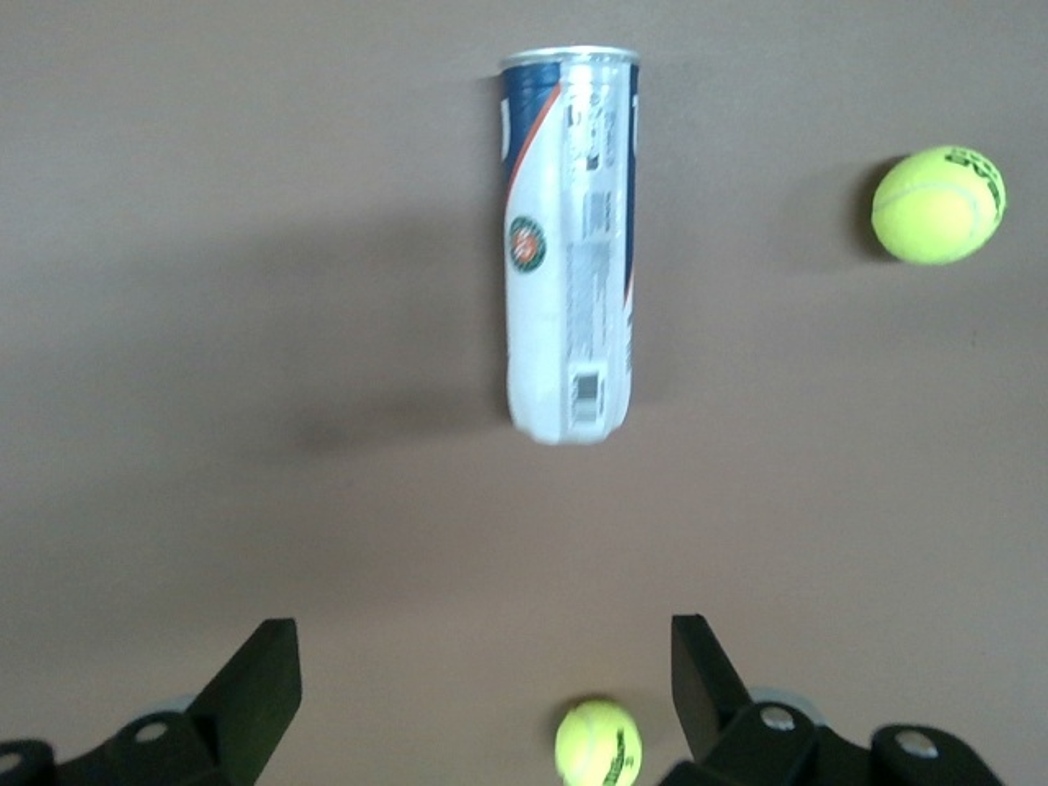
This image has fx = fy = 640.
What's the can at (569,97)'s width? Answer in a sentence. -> The can at (569,97) is approximately 0.070 meters in width.
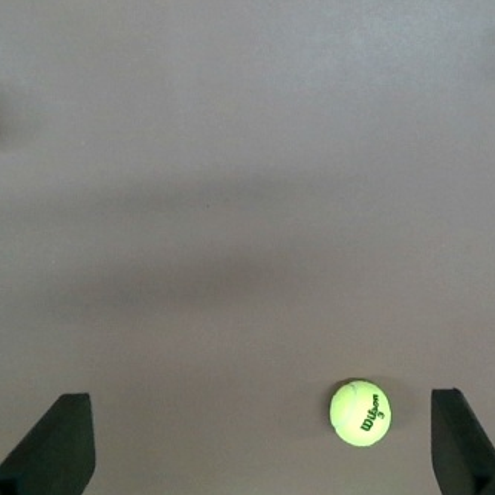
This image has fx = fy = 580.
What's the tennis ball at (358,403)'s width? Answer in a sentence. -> The tennis ball at (358,403) is approximately 0.065 meters in width.
